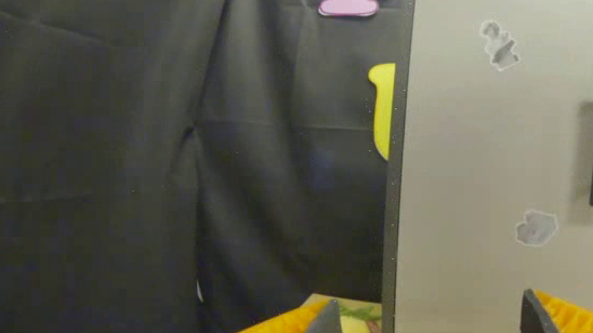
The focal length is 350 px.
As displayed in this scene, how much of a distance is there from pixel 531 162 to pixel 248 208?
841 mm

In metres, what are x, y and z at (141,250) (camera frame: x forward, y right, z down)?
(0.868, -0.450, 0.263)

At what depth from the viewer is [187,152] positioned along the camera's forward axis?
104.0 cm

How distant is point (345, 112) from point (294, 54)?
255mm

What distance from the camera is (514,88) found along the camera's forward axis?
313 millimetres

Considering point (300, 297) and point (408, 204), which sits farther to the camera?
point (300, 297)

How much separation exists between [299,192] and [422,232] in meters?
0.623

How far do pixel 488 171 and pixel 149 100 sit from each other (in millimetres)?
860

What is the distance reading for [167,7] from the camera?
0.869m

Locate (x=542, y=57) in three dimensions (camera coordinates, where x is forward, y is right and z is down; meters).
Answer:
(0.294, 0.267, -0.138)

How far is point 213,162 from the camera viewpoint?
3.447 ft

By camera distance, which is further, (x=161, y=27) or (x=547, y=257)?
(x=161, y=27)

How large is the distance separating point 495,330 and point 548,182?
246 millimetres

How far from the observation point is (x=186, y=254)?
102.3 cm

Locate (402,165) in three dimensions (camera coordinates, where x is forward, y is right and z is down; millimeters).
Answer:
(387, 122, 0)

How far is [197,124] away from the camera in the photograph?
3.495ft

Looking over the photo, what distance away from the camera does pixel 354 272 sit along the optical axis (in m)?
0.968

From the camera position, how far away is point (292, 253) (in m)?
1.025

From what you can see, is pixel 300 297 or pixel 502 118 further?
pixel 300 297

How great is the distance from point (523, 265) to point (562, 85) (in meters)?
0.254

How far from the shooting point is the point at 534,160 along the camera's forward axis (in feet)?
1.031
